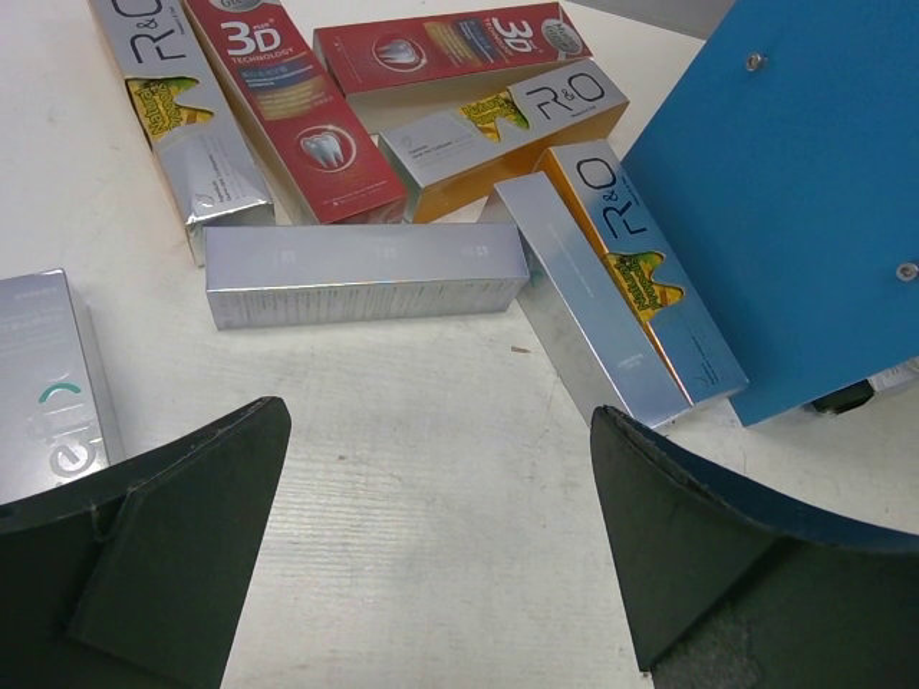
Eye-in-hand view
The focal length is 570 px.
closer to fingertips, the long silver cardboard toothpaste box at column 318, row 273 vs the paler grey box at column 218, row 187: The long silver cardboard toothpaste box
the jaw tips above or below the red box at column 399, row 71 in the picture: Below
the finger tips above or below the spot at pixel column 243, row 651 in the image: Above
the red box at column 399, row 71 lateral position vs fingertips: 3.6 centimeters left
